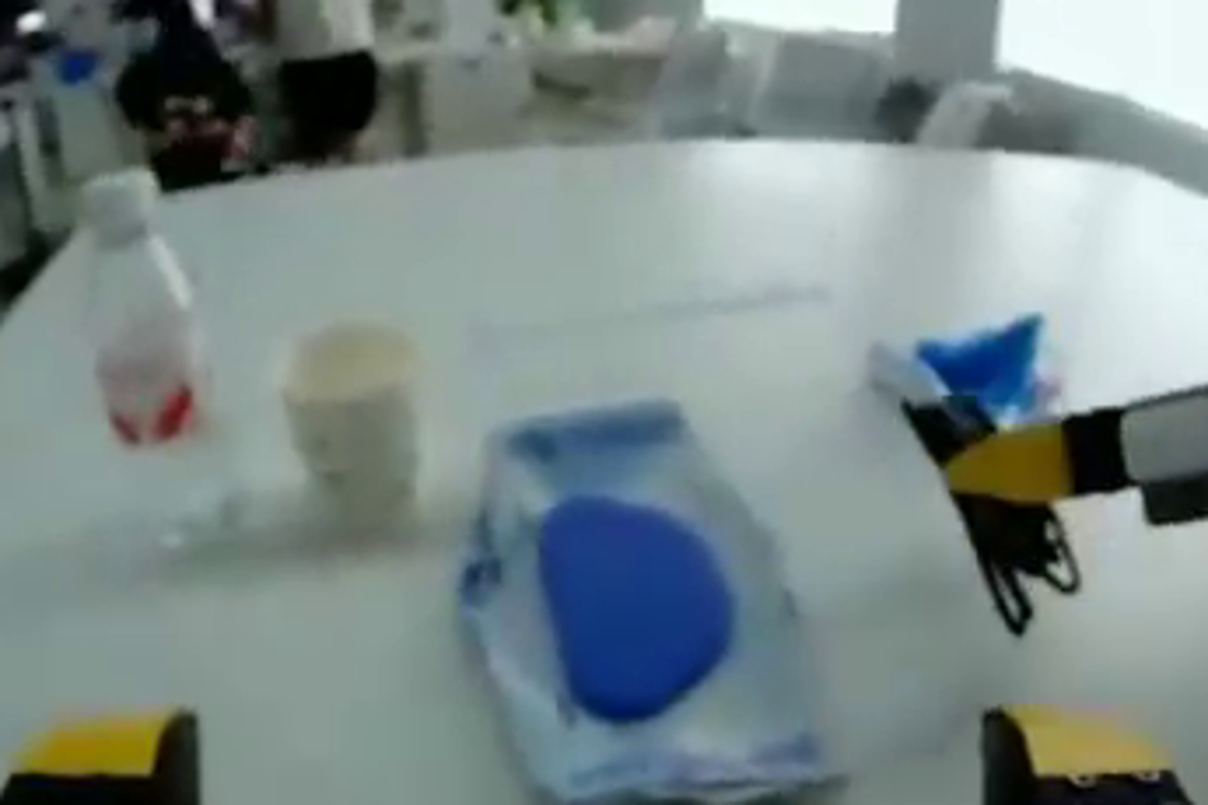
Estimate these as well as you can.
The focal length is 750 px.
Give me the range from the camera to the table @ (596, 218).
76 cm
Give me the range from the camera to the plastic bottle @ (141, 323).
26 cm
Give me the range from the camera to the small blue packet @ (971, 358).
43 cm
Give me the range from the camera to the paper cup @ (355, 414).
30 cm
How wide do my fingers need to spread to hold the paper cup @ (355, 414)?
5 cm
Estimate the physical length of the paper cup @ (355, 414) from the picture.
9 cm
